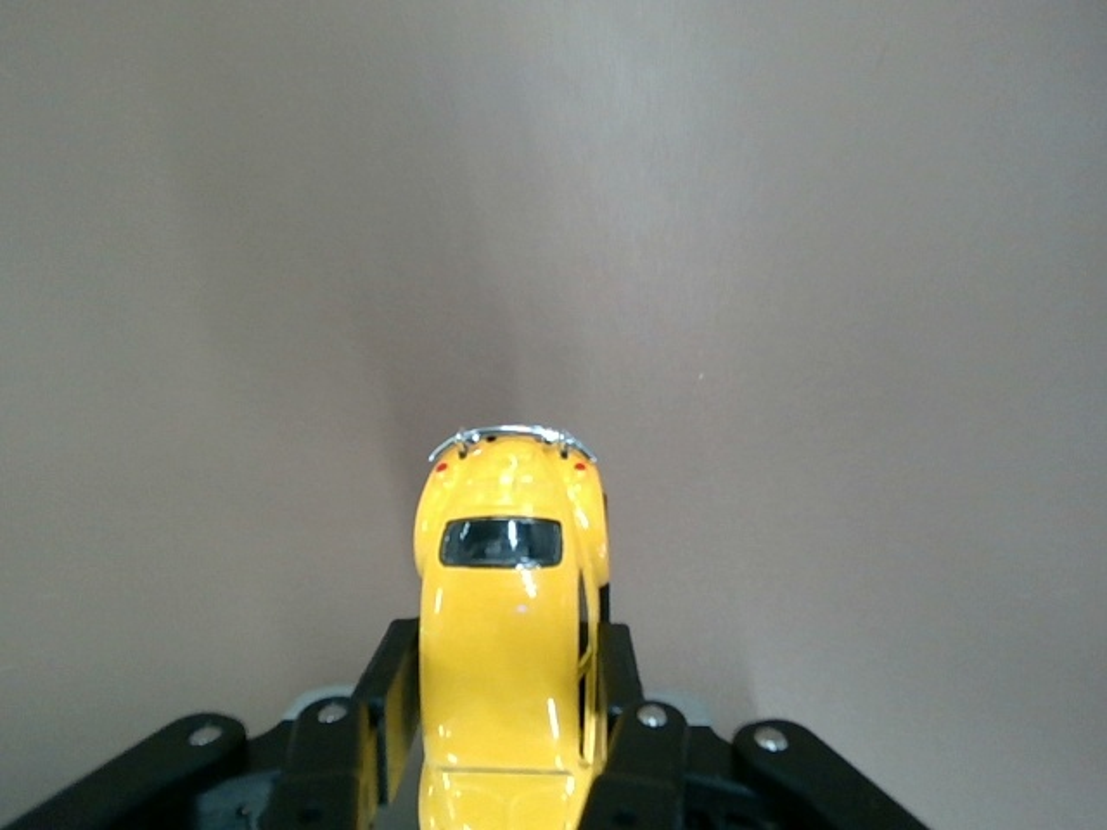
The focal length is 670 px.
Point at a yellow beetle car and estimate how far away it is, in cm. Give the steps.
Pixel: (512, 510)
Edge pixels: (421, 627), (597, 627)
Apparent span = 597 - 421 = 176 px
Actual span ≈ 3.9 cm
Distance from the camera = focal length · actual span / apparent span = 670 · 3.9 / 176 = 14.8 cm
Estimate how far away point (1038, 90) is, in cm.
25.6
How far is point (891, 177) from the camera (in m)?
0.258
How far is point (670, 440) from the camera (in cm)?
26.0
